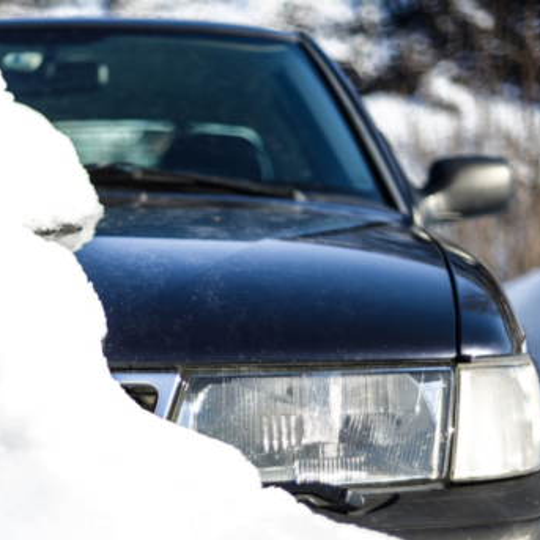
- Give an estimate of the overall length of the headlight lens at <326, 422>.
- 0.39 meters
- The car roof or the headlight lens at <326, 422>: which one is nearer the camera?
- the headlight lens
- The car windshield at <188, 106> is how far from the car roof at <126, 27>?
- 0.22 meters
